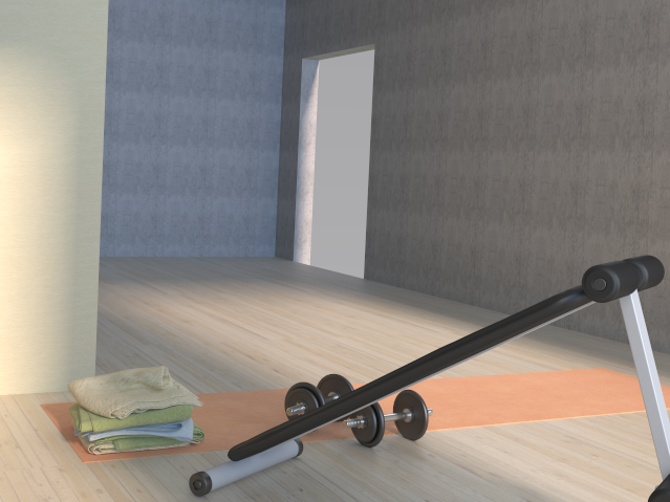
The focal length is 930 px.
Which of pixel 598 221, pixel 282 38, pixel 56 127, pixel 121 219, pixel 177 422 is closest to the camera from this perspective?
pixel 177 422

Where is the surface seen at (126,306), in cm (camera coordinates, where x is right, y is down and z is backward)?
(-134, 36, -594)

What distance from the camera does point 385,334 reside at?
5.41 metres

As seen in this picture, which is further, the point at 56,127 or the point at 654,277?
the point at 56,127

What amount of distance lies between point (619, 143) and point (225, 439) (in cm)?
341

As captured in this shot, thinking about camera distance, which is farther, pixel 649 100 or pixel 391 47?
pixel 391 47

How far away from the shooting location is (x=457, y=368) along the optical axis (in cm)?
458

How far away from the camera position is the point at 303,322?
570 centimetres

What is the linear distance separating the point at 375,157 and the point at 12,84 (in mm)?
4830

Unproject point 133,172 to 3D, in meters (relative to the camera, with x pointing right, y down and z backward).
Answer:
(-1.99, -0.78, -9.06)

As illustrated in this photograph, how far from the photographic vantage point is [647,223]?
5399mm

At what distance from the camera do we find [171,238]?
366 inches

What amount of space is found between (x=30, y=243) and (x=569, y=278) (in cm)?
358

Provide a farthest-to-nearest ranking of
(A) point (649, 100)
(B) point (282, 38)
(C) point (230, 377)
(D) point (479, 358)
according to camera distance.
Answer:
(B) point (282, 38)
(A) point (649, 100)
(D) point (479, 358)
(C) point (230, 377)

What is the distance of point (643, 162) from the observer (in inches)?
213

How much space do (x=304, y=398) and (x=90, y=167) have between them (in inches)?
50.0

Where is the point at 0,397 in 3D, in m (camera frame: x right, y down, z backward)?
(-1.29, 0.57, -3.53)

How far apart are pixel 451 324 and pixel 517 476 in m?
2.96

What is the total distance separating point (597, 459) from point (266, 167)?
6896mm

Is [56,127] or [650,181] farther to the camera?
[650,181]

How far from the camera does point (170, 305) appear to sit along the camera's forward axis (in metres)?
6.08

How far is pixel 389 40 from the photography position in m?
7.83

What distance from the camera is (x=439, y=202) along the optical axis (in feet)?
23.6
